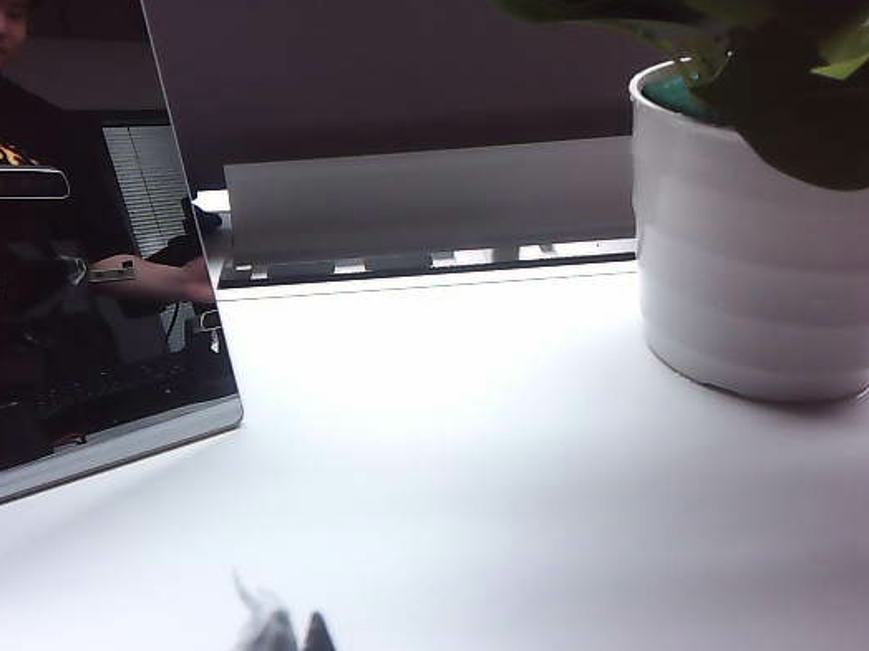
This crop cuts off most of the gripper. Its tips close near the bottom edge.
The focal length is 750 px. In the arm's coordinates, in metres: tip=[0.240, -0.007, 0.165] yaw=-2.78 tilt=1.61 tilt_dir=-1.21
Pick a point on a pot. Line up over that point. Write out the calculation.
Pot: at (750, 257)
Spot straight below the gripper: below the image
Offset right in the image ~ 0.162 m
Offset up in the image ~ 0.231 m
Image right, in the arm's axes = (cos(yaw), sin(yaw)) = (cos(-2.78), sin(-2.78)) = (-0.935, -0.354)
Image up, in the arm's axes = (-sin(yaw), cos(yaw)) = (0.354, -0.935)
Move = offset right * image right + offset up * image up = 0.162 * (-0.935, -0.354) + 0.231 * (0.354, -0.935) = (-0.070, -0.273) m
Target = tip + move = (0.240, -0.007) + (-0.070, -0.273) = (0.170, -0.280) m
Length of the move = sqrt((-0.070)**2 + (-0.273)**2) = 0.282 m
Already lined up (within 0.02 m)? 0.282 >= 0.02, so no
